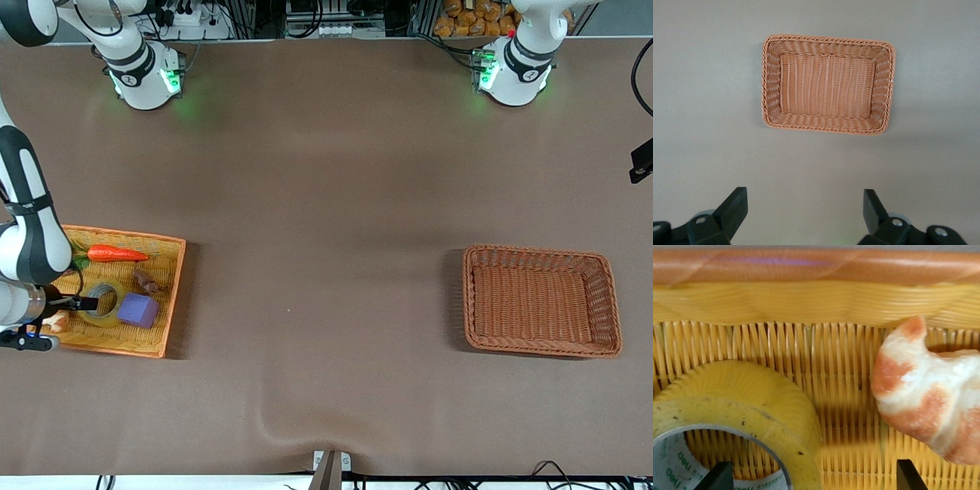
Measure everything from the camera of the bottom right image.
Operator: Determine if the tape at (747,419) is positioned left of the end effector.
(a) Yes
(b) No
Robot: a
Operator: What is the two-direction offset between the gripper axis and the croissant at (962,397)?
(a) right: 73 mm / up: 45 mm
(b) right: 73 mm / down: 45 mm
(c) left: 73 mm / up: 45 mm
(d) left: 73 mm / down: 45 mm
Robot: a
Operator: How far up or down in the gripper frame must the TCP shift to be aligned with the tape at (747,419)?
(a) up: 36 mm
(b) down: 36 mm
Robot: a
